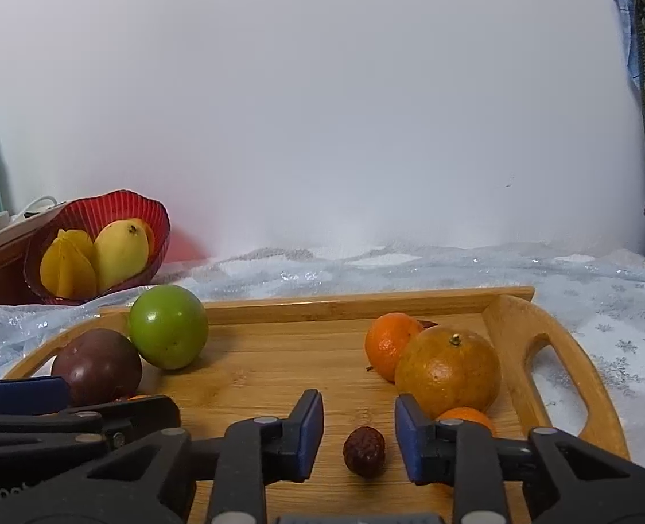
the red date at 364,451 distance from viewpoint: 175 mm.
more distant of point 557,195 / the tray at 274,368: Point 557,195.
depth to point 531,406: 193 mm.
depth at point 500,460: 80 mm.
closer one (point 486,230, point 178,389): Point 178,389.
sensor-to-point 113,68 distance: 589 mm.
